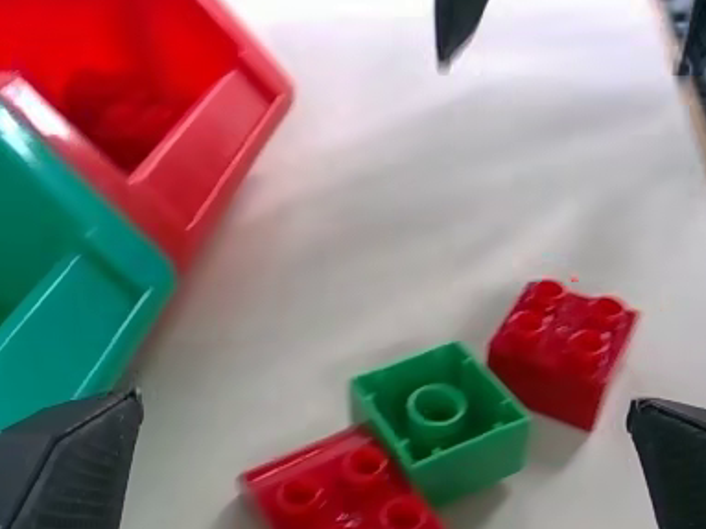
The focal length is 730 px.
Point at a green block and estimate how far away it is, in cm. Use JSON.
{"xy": [439, 411], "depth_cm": 17.8}
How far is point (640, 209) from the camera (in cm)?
25.5
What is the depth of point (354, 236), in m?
0.256
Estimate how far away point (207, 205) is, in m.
0.224
